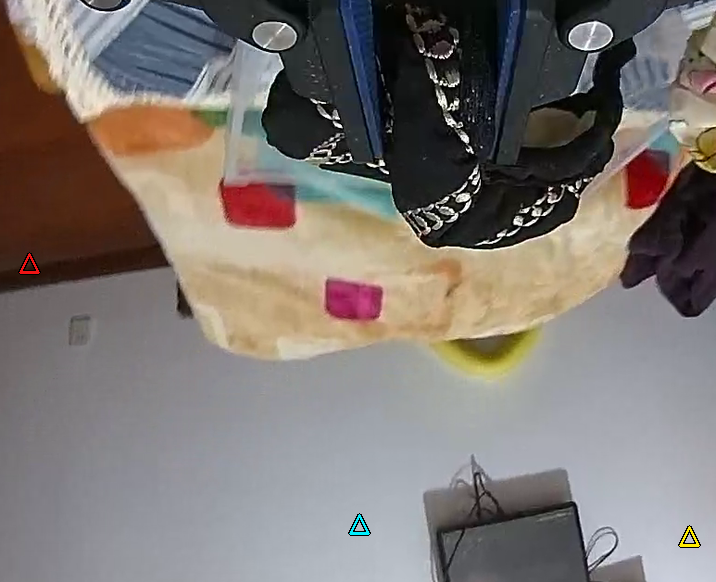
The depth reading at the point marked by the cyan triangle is 1.5 meters.
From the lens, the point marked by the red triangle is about 1.8 meters away.
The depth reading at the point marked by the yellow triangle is 1.4 meters.
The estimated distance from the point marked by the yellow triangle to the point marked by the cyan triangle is 1.0 meters.
